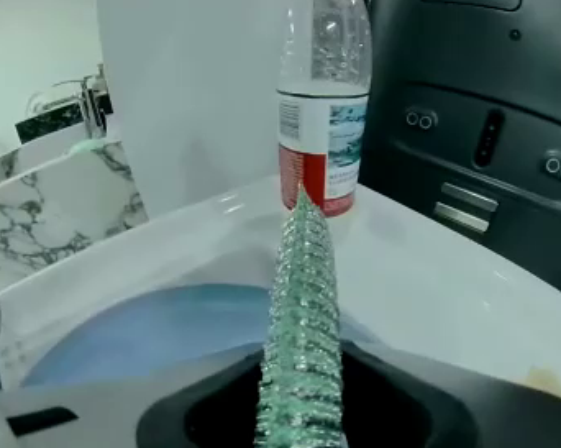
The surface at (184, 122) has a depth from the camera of 25.2 centimetres.
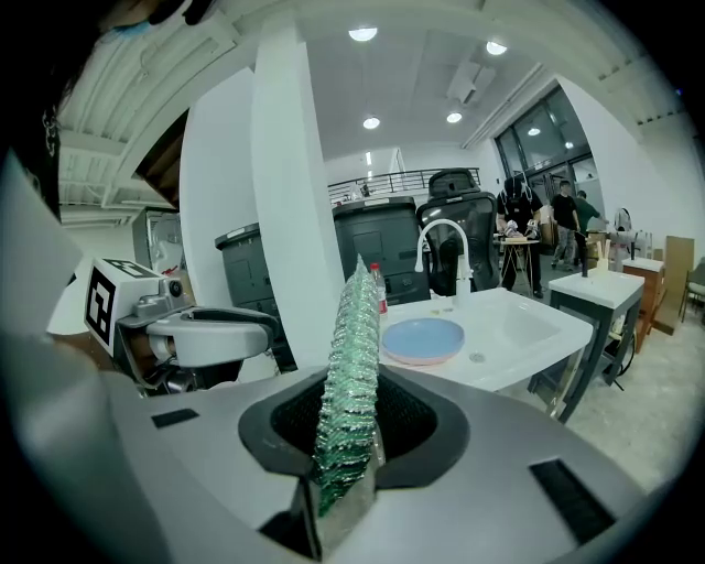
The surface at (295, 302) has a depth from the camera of 54.7 centimetres.
